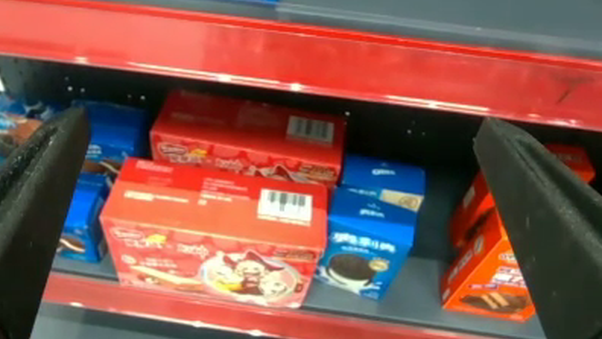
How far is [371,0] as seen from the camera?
1.048 ft

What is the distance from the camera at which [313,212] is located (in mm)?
535

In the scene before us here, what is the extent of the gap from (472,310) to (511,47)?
1.392ft

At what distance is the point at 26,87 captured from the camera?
0.702 metres

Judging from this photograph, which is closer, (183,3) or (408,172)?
(183,3)

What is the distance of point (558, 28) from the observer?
1.062ft

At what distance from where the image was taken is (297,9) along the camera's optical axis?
0.989ft

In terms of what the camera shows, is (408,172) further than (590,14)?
Yes

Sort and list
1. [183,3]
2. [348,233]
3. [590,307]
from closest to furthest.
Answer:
1. [590,307]
2. [183,3]
3. [348,233]

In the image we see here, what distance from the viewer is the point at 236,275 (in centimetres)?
56.1

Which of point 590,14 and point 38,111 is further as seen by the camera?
point 38,111

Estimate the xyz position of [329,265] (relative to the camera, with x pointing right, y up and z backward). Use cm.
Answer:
(3.2, -11.5, -61.3)

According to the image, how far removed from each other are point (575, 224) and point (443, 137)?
701 mm

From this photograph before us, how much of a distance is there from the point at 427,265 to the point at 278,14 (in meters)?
0.474

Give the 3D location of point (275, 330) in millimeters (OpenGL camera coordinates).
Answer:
(-33, -204, -636)

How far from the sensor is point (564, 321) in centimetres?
9.9

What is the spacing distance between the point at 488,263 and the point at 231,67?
1.266ft

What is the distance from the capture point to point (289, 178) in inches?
23.63

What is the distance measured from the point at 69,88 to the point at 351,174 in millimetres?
435

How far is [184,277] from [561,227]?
0.522 m

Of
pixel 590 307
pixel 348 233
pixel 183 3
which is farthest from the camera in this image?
pixel 348 233

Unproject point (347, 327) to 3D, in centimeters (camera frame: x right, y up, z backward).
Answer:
(5.6, -19.6, -63.3)

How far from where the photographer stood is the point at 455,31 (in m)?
0.306
